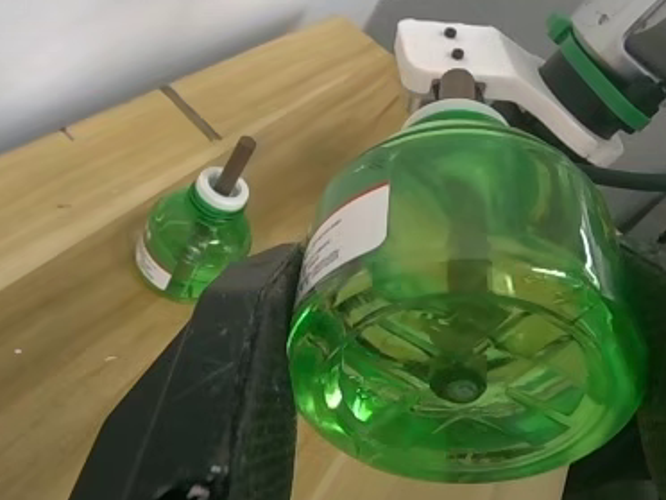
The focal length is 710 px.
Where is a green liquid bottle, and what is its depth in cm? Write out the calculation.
Location: (466, 348)
Edges: (291, 336), (616, 255)
Size in pixels = √((616 − 291)² + (336 − 255)²) = 335 px
Physical size ≈ 4.0 cm
Distance = focal length × physical size / size in pixels = 710 × 4.0 / 335 = 8.5 cm
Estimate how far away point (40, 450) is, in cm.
23.0
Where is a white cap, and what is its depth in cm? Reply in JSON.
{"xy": [231, 203], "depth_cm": 28.5}
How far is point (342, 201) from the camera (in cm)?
9.3
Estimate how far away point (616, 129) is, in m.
0.311
